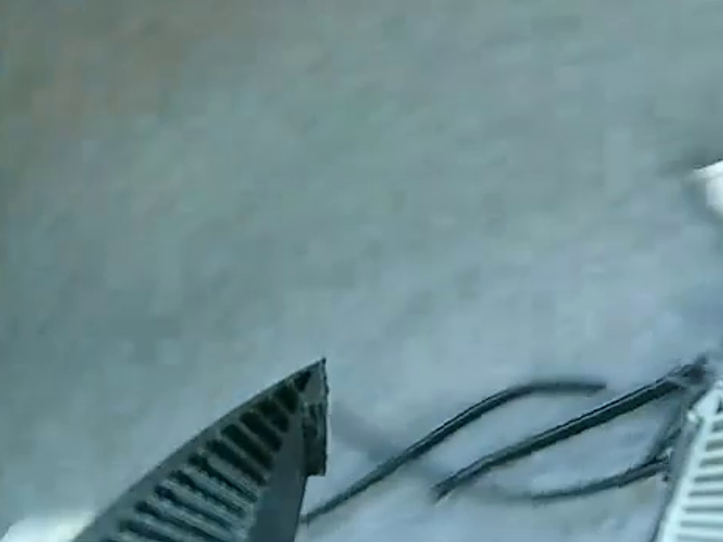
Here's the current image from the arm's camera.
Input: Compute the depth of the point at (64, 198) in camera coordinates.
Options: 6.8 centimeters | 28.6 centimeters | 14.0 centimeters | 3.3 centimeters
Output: 28.6 centimeters
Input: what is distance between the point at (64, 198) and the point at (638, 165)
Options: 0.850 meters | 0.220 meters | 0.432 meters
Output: 0.220 meters
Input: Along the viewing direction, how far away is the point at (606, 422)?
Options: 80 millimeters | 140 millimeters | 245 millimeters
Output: 245 millimeters
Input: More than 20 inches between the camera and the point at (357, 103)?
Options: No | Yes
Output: No
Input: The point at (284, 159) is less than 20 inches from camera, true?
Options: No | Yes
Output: Yes
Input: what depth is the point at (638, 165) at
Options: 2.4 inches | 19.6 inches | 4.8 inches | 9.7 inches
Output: 9.7 inches
